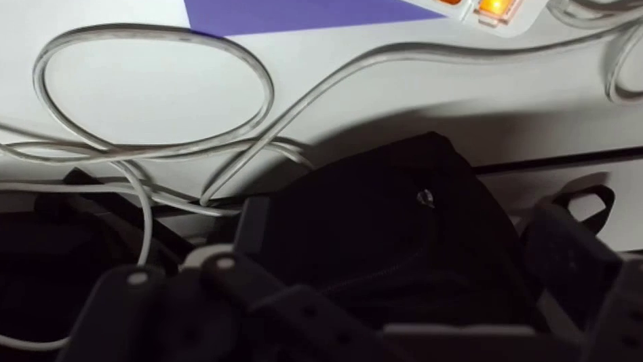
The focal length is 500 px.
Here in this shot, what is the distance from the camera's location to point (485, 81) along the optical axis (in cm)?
48.0

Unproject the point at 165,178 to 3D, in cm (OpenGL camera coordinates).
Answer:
(-17.4, 0.2, -55.0)

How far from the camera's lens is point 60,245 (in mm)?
530

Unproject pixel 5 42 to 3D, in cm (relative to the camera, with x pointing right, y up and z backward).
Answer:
(-28.7, 12.6, -44.1)

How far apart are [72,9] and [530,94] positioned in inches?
16.99

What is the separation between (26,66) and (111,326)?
1.493 feet

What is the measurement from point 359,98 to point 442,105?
0.277 ft

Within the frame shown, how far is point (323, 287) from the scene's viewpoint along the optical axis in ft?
1.35

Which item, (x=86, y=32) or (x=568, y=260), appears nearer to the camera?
(x=568, y=260)

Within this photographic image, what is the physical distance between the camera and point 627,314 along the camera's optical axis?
3.73 inches

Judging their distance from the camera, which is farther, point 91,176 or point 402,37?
point 91,176

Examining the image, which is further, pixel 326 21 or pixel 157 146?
pixel 157 146

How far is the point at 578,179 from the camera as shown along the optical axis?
56.8cm

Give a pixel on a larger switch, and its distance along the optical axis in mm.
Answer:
(496, 2), 390 mm

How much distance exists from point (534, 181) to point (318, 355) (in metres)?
0.54

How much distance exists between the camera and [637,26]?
441 mm

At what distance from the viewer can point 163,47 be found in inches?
17.64

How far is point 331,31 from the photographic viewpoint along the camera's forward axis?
17.42 inches
